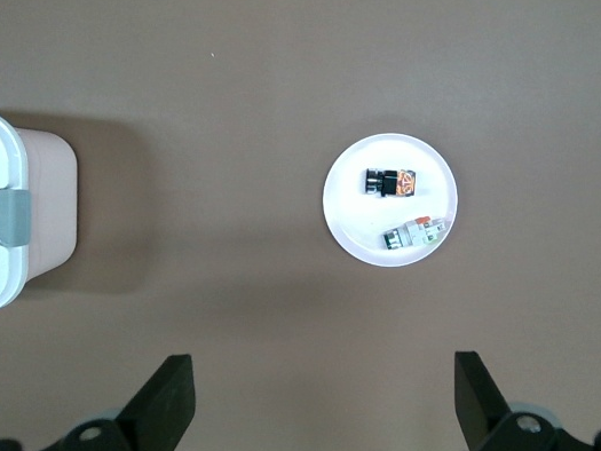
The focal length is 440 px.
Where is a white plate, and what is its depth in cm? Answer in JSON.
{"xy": [358, 218], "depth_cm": 62.9}
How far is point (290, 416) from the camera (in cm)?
66.7
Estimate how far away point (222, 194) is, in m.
0.637
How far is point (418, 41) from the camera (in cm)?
60.4
